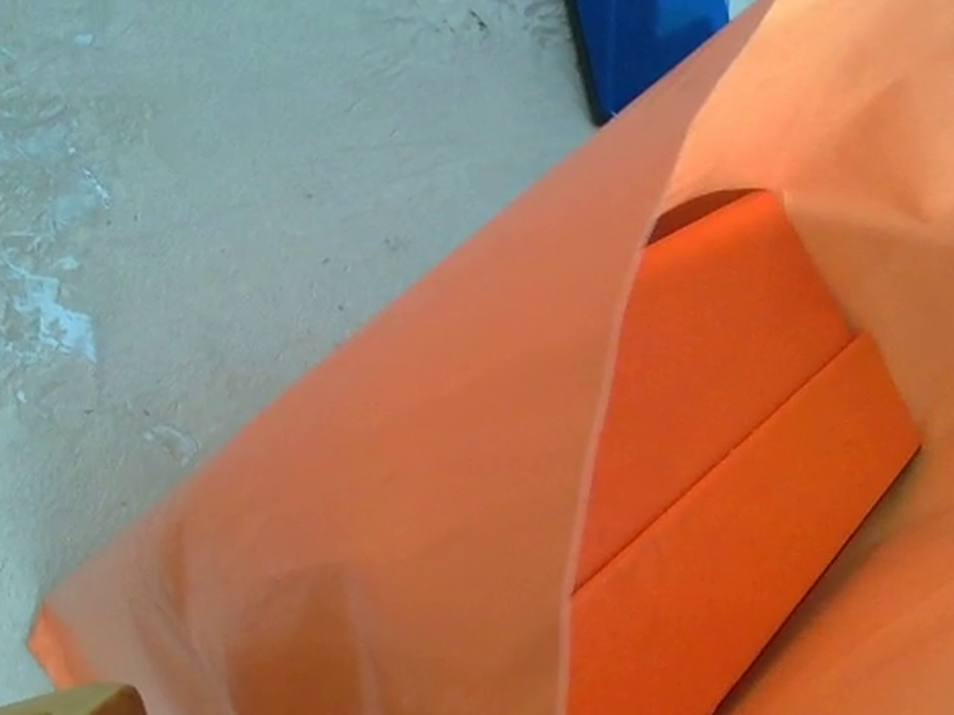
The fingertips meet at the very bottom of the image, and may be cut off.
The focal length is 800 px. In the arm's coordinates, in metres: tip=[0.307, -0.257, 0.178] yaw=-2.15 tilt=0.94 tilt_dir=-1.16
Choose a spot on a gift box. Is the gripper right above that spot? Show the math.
Gift box: at (727, 476)
Where the gripper would land: (153, 675)
Gap right in the image ≈ 0.058 m
Gap up in the image ≈ 0.037 m
Image right, in the arm's axes = (cos(yaw), sin(yaw)) = (cos(-2.15), sin(-2.15)) = (-0.547, -0.837)
Image up, in the arm's axes = (-sin(yaw), cos(yaw)) = (0.837, -0.547)
Move = gap right * image right + gap up * image up = 0.058 * (-0.547, -0.837) + 0.037 * (0.837, -0.547) = (-0.001, -0.069) m
New position = tip + move = (0.307, -0.257) + (-0.001, -0.069) = (0.306, -0.326) m
Distance to move = sqrt((-0.001)^2 + (-0.069)^2) = 0.069 m
Lined up (within 0.02 m)? 0.069 >= 0.02, so no
